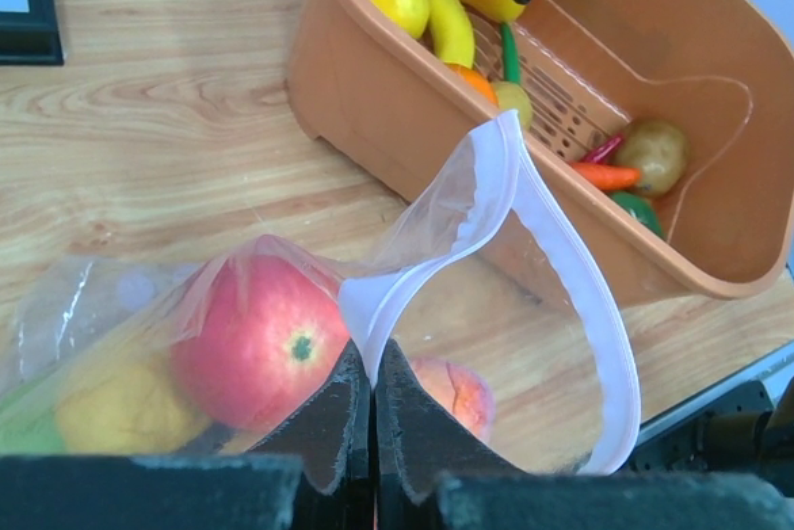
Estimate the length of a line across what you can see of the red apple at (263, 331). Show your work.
True span ≈ 7.5 cm
Endpoints: (230, 426), (288, 261)
Span in the image = √((288 − 230)² + (426 − 261)²) = 175 px
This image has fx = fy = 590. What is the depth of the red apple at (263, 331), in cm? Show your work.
Distance from the camera = focal length × true span / span in the image = 590 × 7.5 / 175 = 25.3 cm
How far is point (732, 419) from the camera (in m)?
0.52
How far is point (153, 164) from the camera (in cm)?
41.4
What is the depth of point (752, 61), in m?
0.49
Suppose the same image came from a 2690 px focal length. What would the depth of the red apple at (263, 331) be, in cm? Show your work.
Distance from the camera = focal length × true span / span in the image = 2690 × 7.5 / 175 = 115.3 cm
